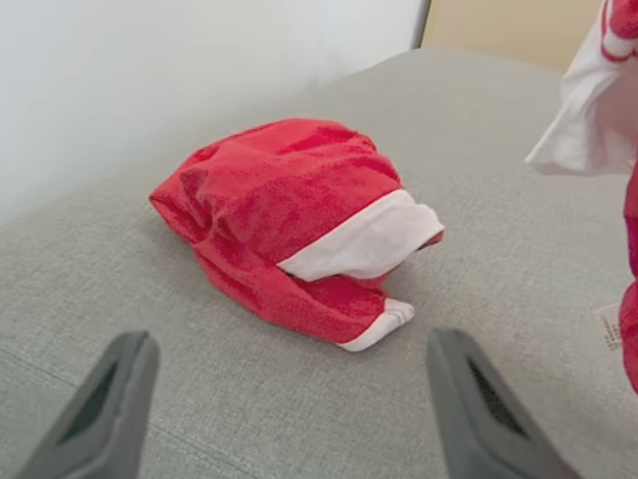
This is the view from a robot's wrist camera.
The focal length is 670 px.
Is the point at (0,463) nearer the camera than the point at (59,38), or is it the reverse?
the point at (0,463)
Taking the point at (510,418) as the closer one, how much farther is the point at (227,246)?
306 mm
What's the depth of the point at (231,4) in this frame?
862 mm
